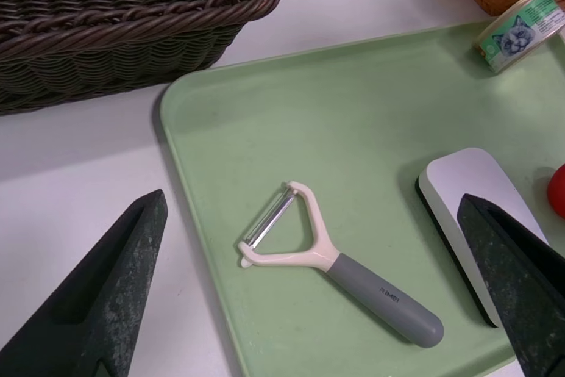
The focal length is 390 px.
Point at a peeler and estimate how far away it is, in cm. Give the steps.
Pixel: (401, 312)
Edge pixels: (262, 216), (426, 347)
Size in the image = sqrt((426 - 262)**2 + (347 - 216)**2) = 210 px
True size ~ 13.7 cm
Distance from the camera = focal length * true size / size in the image = 390 * 13.7 / 210 = 25.4 cm
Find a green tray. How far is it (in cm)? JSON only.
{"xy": [333, 118], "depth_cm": 31.1}
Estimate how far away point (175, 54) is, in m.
0.25
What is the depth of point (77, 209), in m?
0.26
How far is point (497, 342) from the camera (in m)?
0.28
